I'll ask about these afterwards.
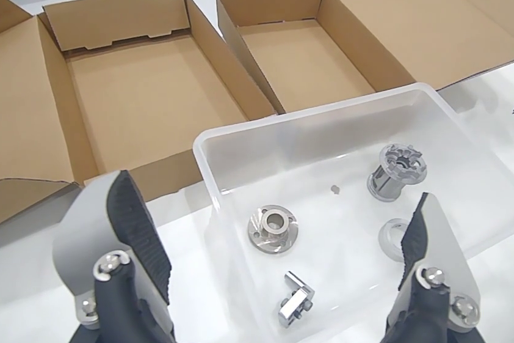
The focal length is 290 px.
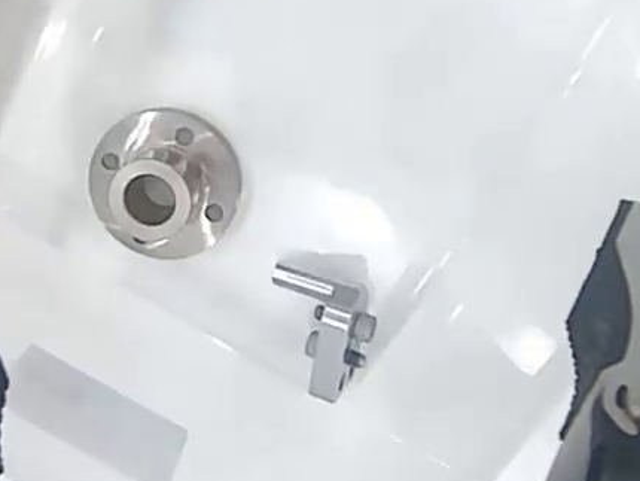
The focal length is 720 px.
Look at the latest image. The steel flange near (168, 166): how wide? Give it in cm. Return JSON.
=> {"result_cm": 6}
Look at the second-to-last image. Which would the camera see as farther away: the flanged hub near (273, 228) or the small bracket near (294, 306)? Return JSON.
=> {"result": "flanged hub"}
